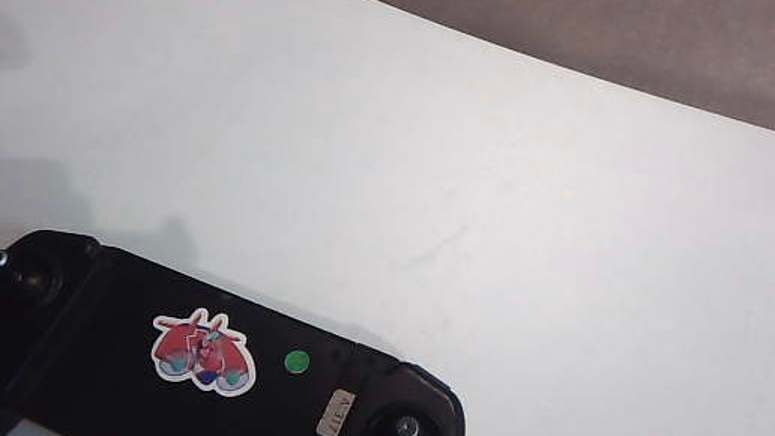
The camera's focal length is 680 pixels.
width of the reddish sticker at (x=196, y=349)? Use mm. 38 millimeters
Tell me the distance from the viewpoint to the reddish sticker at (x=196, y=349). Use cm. 27.1 centimeters
